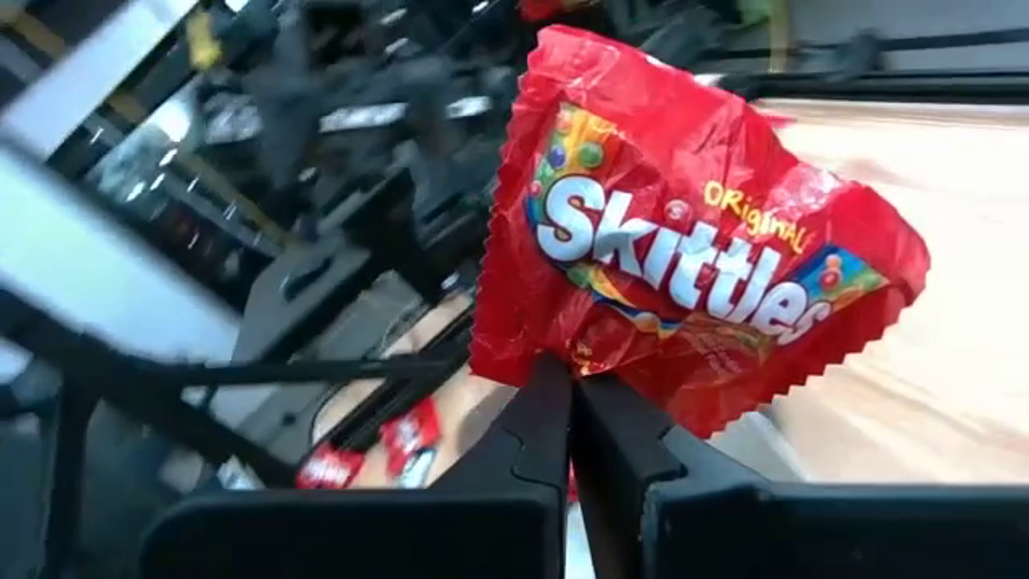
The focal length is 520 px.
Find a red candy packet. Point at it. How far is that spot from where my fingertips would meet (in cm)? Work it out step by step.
Where the fingertips would meet: pixel (575, 378), depth ≈ 10.9 cm
Red candy packet: pixel (701, 266), depth ≈ 8.9 cm
Ahead = object depth - fingertip depth = 8.9 - 10.9 = -2.0 cm
Right of the fingertips ≈ 2.0 cm
Down from the fingertips ≈ -2.2 cm
Total distance = √(ahead² + right² + down²) = √((-2.0)² + 2.0² + (-2.2)²) = 3.6 cm
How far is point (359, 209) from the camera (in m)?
0.954
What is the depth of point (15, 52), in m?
2.572
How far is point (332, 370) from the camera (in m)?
0.570
